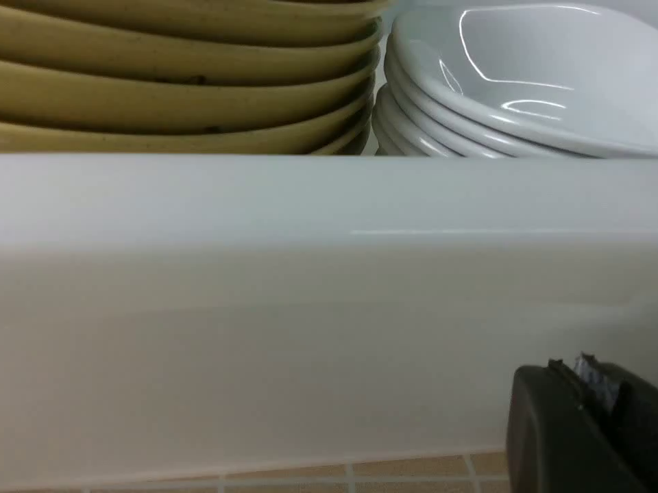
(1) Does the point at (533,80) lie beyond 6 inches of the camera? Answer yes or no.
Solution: Yes.
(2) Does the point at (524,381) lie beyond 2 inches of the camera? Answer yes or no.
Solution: Yes.
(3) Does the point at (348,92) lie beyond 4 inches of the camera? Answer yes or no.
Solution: Yes.
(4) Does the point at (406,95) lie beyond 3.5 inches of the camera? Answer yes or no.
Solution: Yes.
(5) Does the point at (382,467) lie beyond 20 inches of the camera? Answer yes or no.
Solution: No.
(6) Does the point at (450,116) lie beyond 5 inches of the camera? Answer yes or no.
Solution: Yes.
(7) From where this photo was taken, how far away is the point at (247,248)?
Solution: 4.4 inches.
